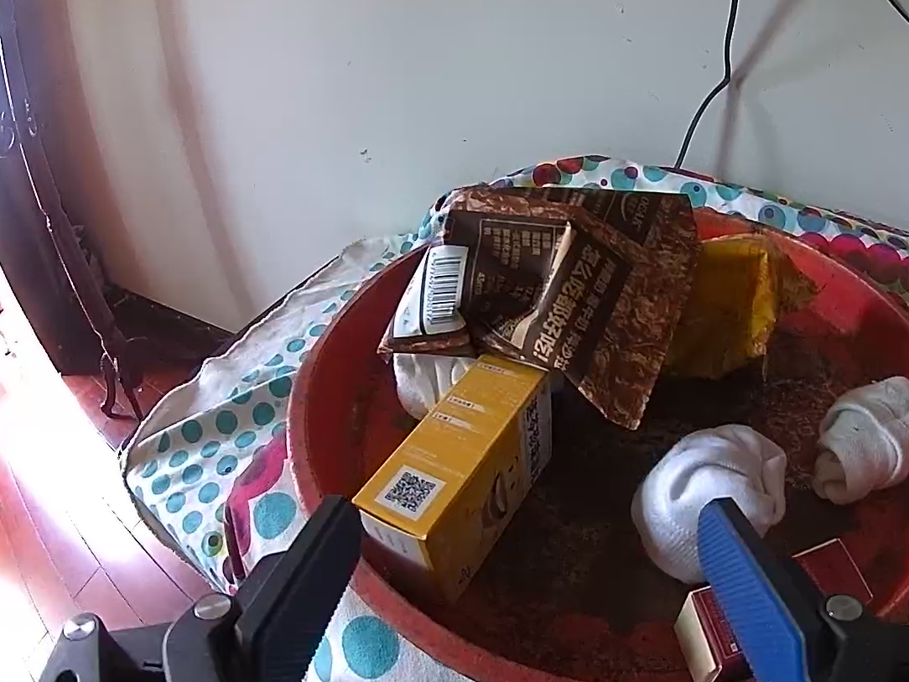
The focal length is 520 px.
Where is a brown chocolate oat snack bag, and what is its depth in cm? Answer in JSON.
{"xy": [576, 283], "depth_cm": 18.8}
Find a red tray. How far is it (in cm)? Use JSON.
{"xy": [594, 647], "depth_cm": 15.9}
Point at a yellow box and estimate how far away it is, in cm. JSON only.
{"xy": [450, 488], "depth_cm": 15.5}
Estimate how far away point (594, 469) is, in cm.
22.2
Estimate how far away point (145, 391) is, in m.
1.176
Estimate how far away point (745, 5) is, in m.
0.365
